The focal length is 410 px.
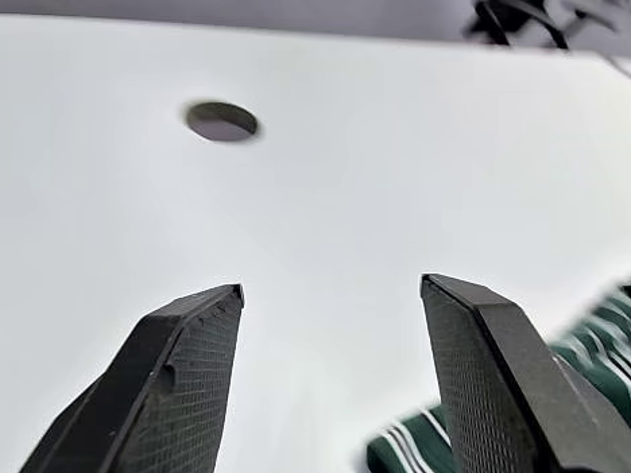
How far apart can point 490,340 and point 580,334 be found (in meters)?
0.213

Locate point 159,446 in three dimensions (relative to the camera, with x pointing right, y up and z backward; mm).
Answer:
(-23, -31, -58)

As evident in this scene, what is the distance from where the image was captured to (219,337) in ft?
0.279

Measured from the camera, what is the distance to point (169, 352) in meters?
0.062

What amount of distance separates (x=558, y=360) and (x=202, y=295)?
2.62 inches

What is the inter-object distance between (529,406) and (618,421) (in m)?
0.012

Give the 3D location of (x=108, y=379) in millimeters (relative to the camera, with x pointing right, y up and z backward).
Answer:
(-31, -21, -58)

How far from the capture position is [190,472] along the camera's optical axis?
6.7 centimetres

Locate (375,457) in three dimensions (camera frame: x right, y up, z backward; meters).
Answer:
(0.024, -0.088, -0.155)

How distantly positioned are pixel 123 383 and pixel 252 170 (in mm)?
223

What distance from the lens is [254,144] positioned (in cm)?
28.8

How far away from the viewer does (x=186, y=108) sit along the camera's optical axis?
29.0 centimetres

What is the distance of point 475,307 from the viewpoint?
71 mm

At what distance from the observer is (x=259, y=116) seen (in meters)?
0.314

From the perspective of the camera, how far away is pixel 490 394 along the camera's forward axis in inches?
2.46

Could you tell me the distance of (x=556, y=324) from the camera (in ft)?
0.792
